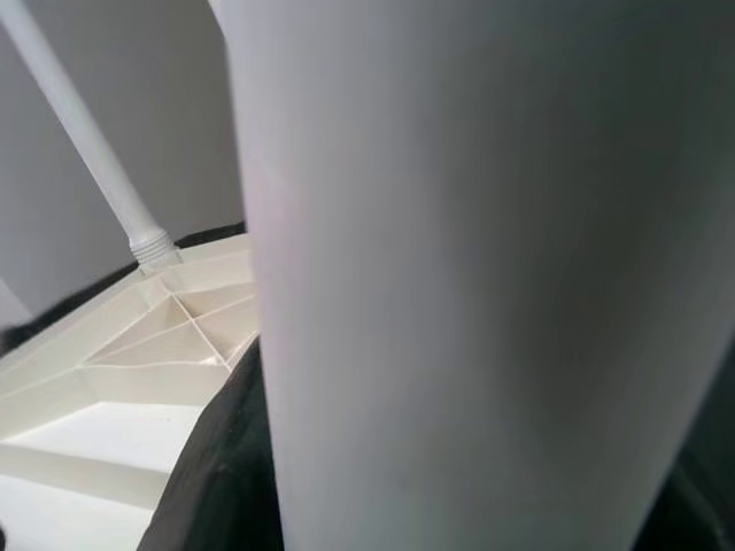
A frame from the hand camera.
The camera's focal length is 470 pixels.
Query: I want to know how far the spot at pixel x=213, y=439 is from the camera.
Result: 2.4 in
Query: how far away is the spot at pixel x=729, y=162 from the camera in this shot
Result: 1.9 in
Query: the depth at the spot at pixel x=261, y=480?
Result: 2.4 in
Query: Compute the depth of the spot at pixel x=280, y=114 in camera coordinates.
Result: 2.3 in
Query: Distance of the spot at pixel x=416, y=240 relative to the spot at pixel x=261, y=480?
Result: 1.5 in
